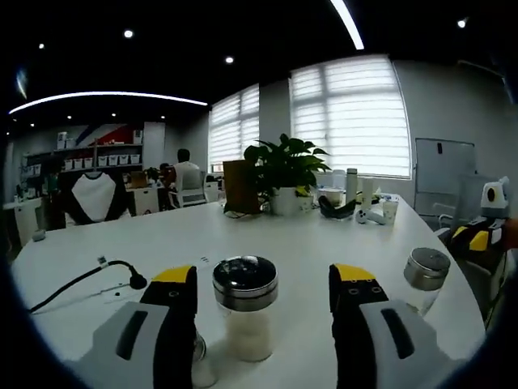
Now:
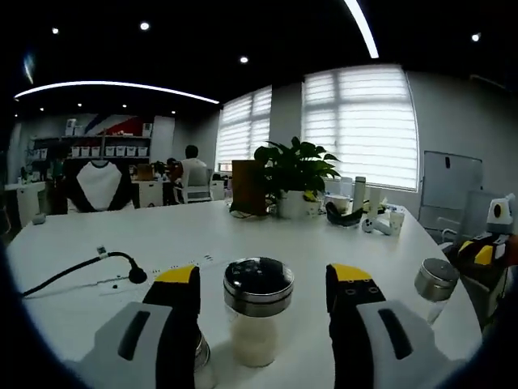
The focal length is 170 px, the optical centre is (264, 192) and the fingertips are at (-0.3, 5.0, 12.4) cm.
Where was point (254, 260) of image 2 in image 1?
[241, 258]
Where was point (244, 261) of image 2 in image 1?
[232, 260]
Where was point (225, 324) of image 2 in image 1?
[220, 322]
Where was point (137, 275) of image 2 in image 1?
[138, 282]
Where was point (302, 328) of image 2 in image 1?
[298, 322]
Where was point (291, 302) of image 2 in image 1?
[278, 296]
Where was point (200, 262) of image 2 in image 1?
[196, 263]
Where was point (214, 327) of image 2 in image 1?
[210, 325]
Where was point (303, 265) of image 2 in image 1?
[297, 261]
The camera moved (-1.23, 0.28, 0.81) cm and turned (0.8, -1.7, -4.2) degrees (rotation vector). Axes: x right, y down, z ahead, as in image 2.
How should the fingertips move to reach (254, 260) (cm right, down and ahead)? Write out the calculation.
Same point in image 1: (241, 258)
Lens distortion: too large to triangulate
Depth by eye ≈ 13.4 cm
Right of the camera ≈ -0.9 cm
Down from the camera ≈ 5.7 cm
From the fingertips = (right, down, depth) - fingertips = (-0.9, 5.7, 13.4) - (-0.3, 5.0, 12.4) = (-0.6, 0.7, 1.0) cm
Between the fingers? maybe
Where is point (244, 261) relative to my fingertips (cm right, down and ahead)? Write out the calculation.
Same point in image 1: (232, 260)
Lens distortion: too large to triangulate
Depth by eye ≈ 13.2 cm
Right of the camera ≈ -1.7 cm
Down from the camera ≈ 5.7 cm
From the fingertips = (right, down, depth) - fingertips = (-1.7, 5.7, 13.2) - (-0.3, 5.0, 12.4) = (-1.4, 0.7, 0.8) cm
Between the fingers? maybe
